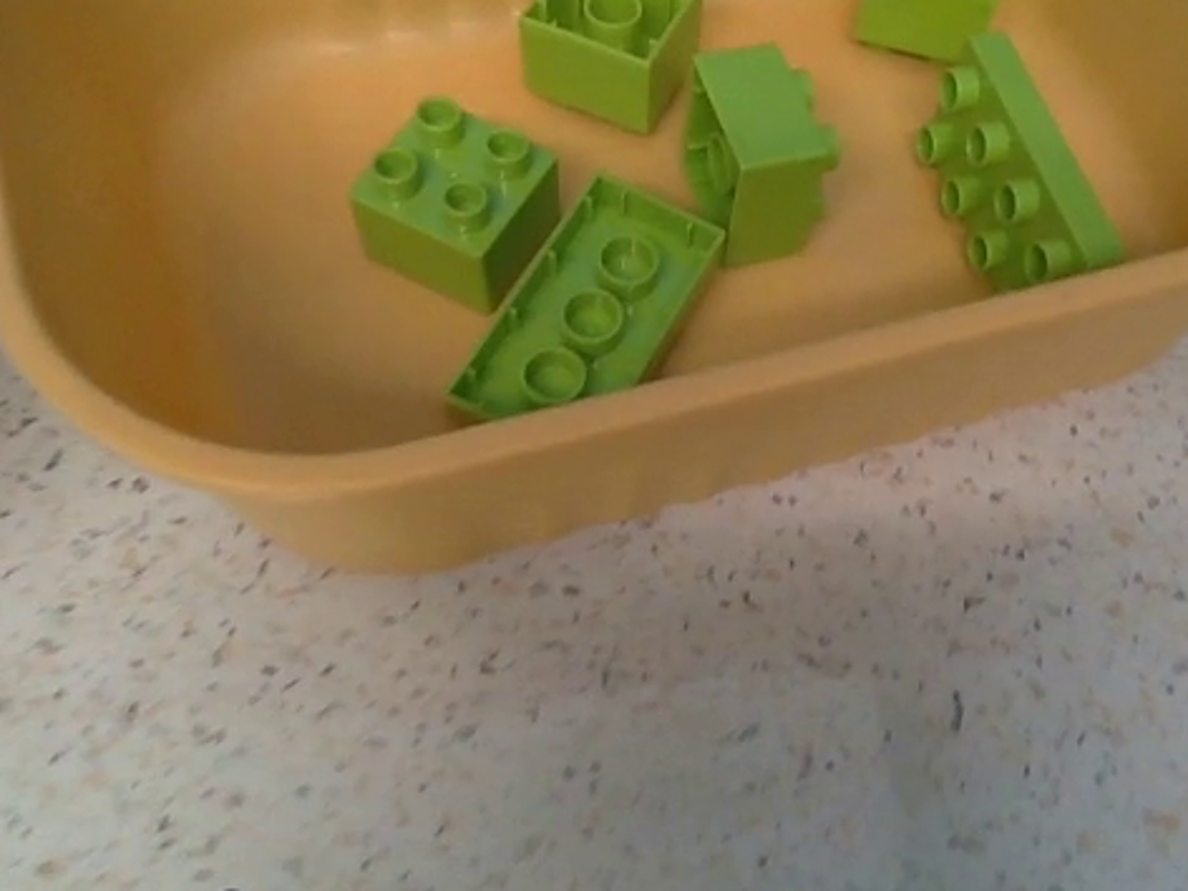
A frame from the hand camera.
Planning a pinch grasp on the green brick at x=456, y=205: how wide is it, in inches?
Answer:
1.4 inches.
Judging from the image, how far is the orange tray at x=167, y=132 from the green brick at x=456, y=205, in inches?
Answer:
2.9 inches.
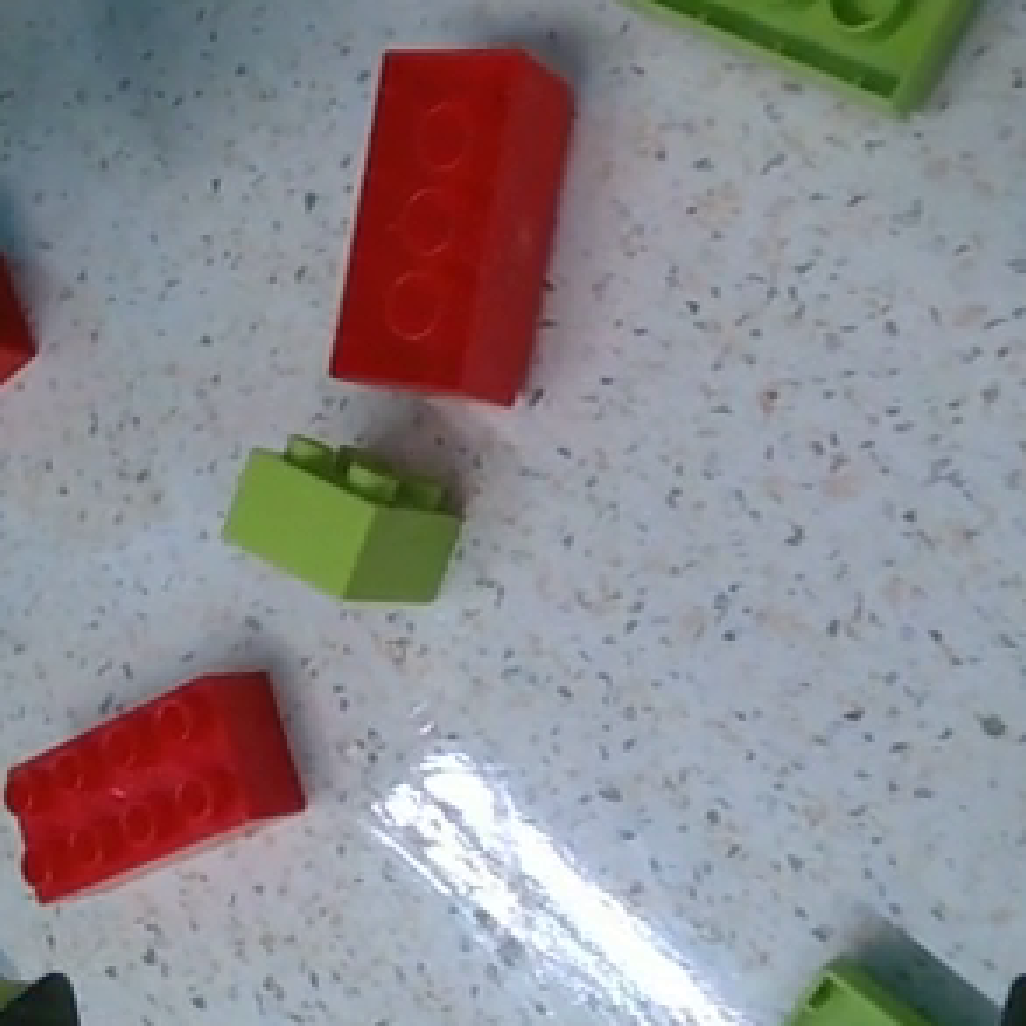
Planning a pinch grasp on the green lego at x=365, y=534: how wide is it, in inches?
Answer:
1.0 inches.
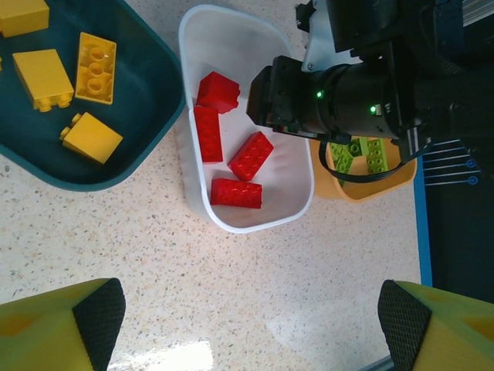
Planning a pinch grasp on the yellow lego at x=40, y=69: how wide is it, in inches?
Answer:
1.3 inches.
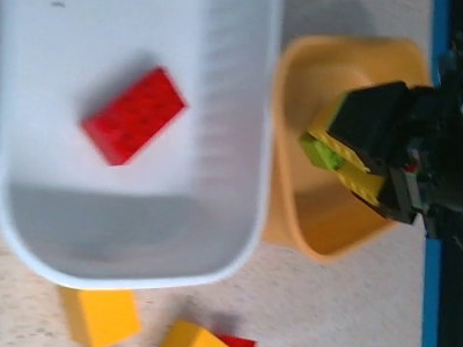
Planning a pinch grasp on the small red studded plastic brick at x=129, y=123: how wide is it, in inches?
Answer:
1.2 inches.
